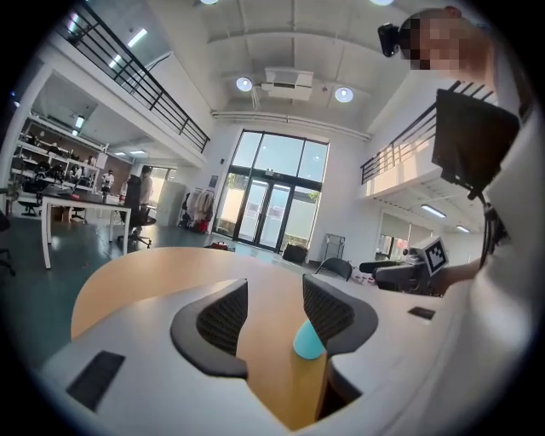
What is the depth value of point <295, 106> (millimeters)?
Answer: 3866 mm
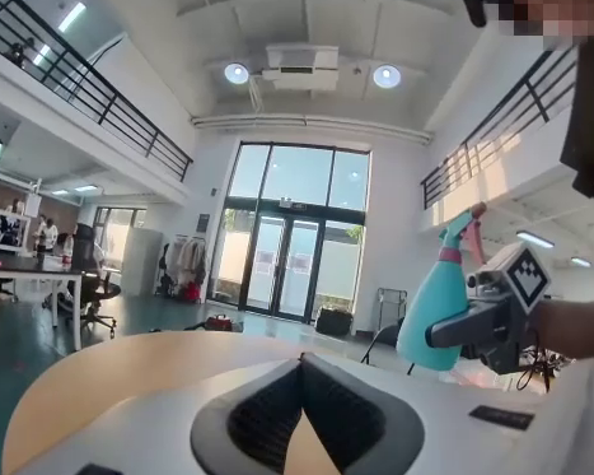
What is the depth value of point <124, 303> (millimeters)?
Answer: 2611 mm
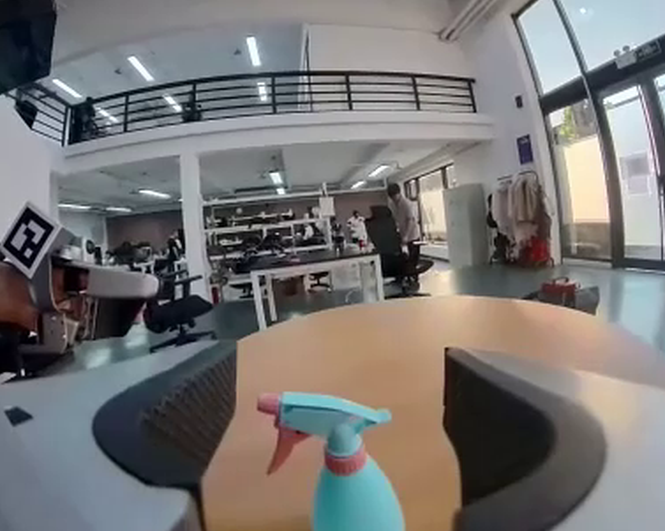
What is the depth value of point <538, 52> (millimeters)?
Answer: 2591 mm
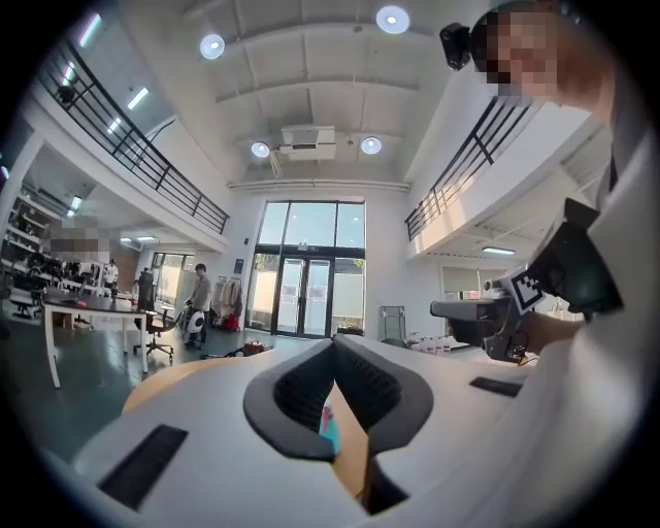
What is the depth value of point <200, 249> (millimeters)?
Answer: 4194 mm
